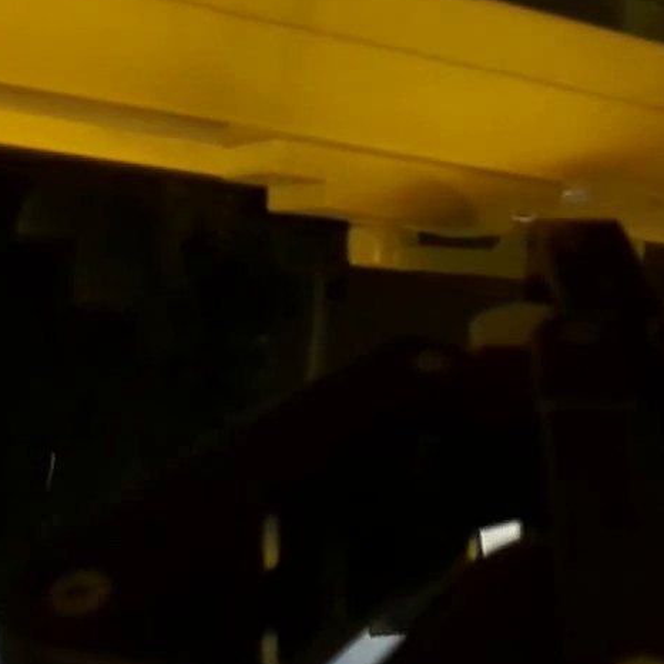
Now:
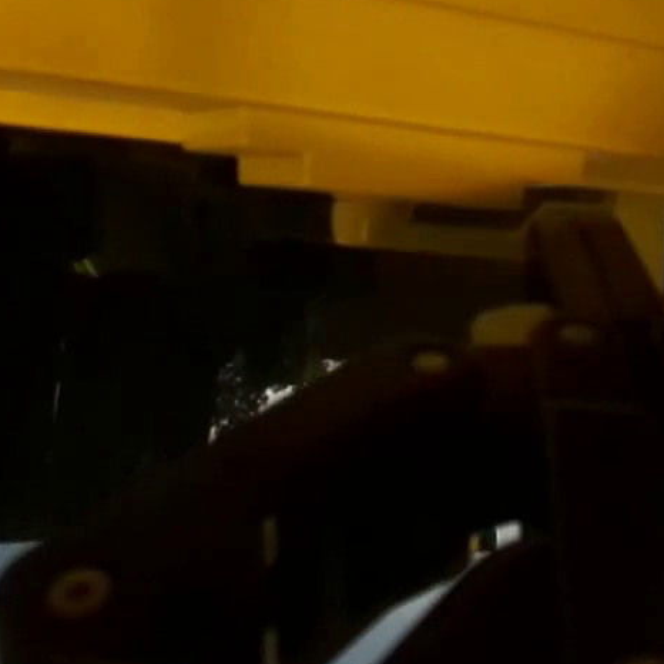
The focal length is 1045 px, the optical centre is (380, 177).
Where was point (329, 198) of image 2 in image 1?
[346, 225]
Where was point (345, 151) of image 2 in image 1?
[364, 184]
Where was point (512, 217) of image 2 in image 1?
[514, 251]
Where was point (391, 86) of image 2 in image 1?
[406, 126]
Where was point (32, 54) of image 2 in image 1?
[95, 87]
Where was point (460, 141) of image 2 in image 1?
[468, 178]
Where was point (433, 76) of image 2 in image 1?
[444, 118]
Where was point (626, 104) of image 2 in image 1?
[618, 150]
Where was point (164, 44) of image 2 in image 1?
[209, 82]
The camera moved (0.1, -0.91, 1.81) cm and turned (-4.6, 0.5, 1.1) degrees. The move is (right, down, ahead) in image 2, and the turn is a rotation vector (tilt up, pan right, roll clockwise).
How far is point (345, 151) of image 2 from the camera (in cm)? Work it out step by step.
Same point in image 1: (364, 184)
Lens distortion: small
Without the rotation = (364, 184) rotated by (4.6, -0.5, -1.1) degrees = (354, 100)
Parallax in y = 100 - 151 = -51 px
Pixels from centre = 100 - 177 = -77 px
Depth = (focal length · move down - pixels from centre · move ahead) / parallax = (1045 · (-0.91) - (-77) · 1.81) / (-51) = (-950.95 - (-139.37)) / (-51) = -811.58 / (-51) = 15.9 cm
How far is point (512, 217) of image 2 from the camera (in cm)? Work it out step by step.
Same point in image 1: (514, 251)
Lens distortion: small
Without the rotation = (514, 251) rotated by (4.6, -0.5, -1.1) degrees = (505, 164)
Parallax in y = 164 - 217 = -53 px
Pixels from centre = 164 - 177 = -13 px
Depth = (focal length · move down - pixels from centre · move ahead) / parallax = (1045 · (-0.91) - (-13) · 1.81) / (-53) = (-950.95 - (-23.53)) / (-53) = -927.42 / (-53) = 17.5 cm
